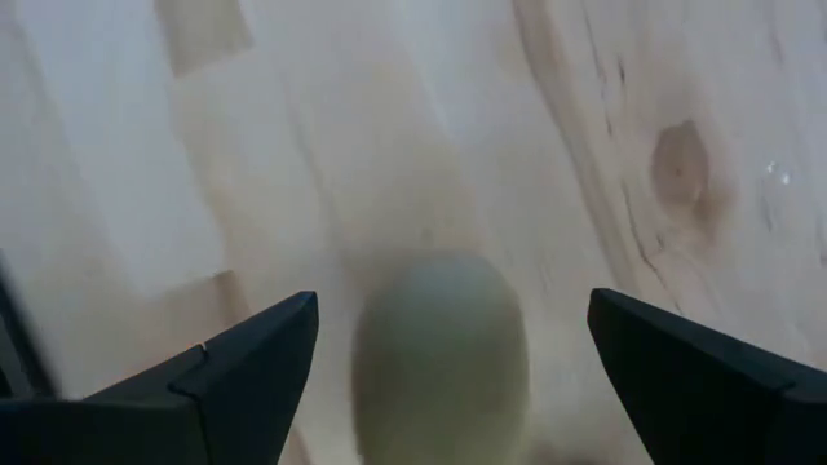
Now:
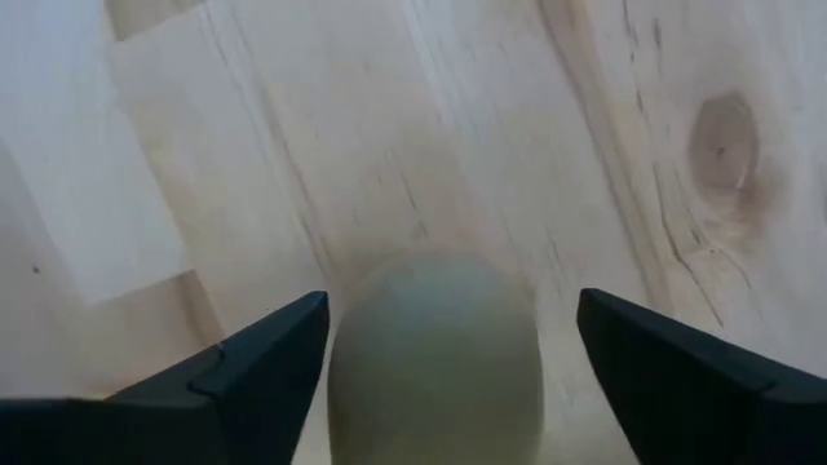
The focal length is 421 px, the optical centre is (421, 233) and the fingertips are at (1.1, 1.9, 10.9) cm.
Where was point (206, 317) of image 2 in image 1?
[240, 309]
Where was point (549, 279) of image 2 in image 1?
[537, 279]
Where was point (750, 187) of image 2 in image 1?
[703, 201]
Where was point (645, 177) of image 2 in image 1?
[615, 193]
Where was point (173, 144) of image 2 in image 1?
[219, 163]
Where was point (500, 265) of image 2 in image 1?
[494, 266]
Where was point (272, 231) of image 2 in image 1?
[300, 236]
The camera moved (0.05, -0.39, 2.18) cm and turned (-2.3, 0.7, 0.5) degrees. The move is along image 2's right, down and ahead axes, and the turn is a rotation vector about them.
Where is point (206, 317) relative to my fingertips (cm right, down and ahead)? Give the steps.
Match in image 1: (240, 309)
Lens distortion: small
With the camera's turn undone = (240, 309) rotated by (2.3, -0.7, -0.5) degrees = (236, 294)
Shift in x = 236 - 206 = 30 px
Pixels from centre = 236 - 421 = -185 px
Depth = (focal length × move right - pixels from centre × move ahead) / shift = (421 × 0.05 - (-185) × 2.18) / 30 = (21.05 - (-403.3)) / 30 = 424.35 / 30 = 14.1 cm
Right of the camera = (x - centre x) × depth / focal length = (206 - 421) × 14.1 / 421 = -7.2 cm
Down from the camera = (y - centre y) × depth / focal length = (317 - 233) × 14.1 / 421 = 2.8 cm
From the fingertips = (right, down, depth) - fingertips = (-7.2, 2.8, 14.1) - (1.1, 1.9, 10.9) = (-8.3, 0.9, 3.2) cm
Between the fingers? no
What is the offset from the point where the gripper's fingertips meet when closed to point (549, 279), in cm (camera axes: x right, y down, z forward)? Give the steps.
Match in image 1: (537, 279)
Lens distortion: small
With the camera's turn undone = (537, 279) rotated by (2.3, -0.7, -0.5) degrees = (531, 261)
Shift in x = 531 - 549 = -18 px
Pixels from centre = 531 - 421 = 110 px
Depth = (focal length × move right - pixels from centre × move ahead) / shift = (421 × 0.05 - 110 × 2.18) / (-18) = (21.05 - 239.8) / (-18) = -218.75 / (-18) = 12.2 cm
Right of the camera = (x - centre x) × depth / focal length = (549 - 421) × 12.2 / 421 = 3.7 cm
Down from the camera = (y - centre y) × depth / focal length = (279 - 233) × 12.2 / 421 = 1.3 cm
From the fingertips = (right, down, depth) - fingertips = (3.7, 1.3, 12.2) - (1.1, 1.9, 10.9) = (2.6, -0.6, 1.3) cm
Between the fingers? maybe
